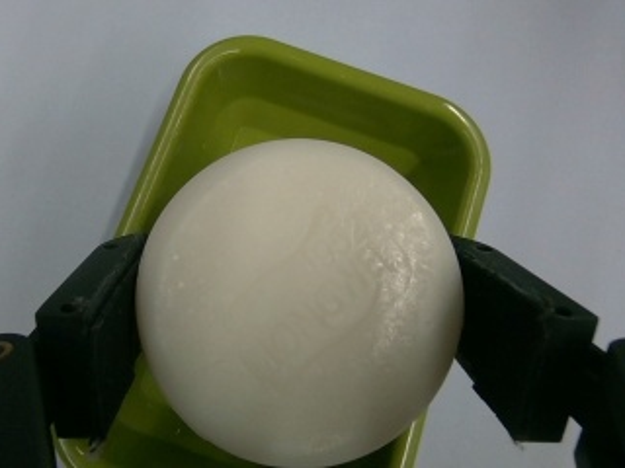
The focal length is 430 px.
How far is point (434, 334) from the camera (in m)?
0.08
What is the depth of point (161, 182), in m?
0.12
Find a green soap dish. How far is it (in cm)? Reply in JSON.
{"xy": [264, 92], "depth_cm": 13.9}
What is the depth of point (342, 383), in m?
0.07
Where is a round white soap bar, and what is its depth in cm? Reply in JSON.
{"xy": [301, 295], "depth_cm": 7.4}
